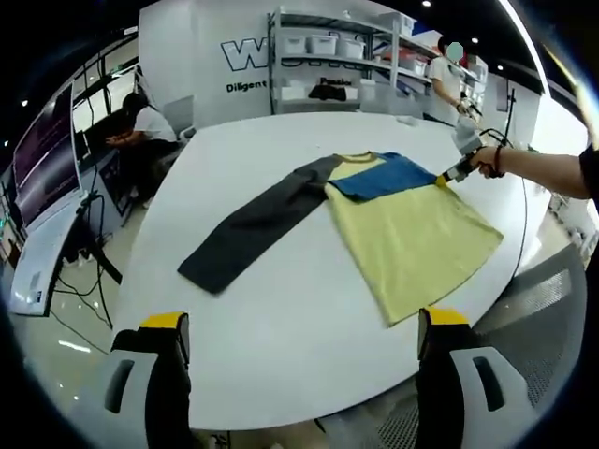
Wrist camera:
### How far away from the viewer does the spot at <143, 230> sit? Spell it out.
Three hundred twenty-four millimetres.

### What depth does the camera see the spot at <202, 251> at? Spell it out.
Two hundred eighty-three millimetres.

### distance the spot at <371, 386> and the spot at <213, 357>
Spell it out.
One hundred seventy-four millimetres.

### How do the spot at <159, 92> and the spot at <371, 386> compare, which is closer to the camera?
The spot at <371, 386>.

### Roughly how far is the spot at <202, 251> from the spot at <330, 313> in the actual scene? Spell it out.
Two hundred thirteen millimetres.

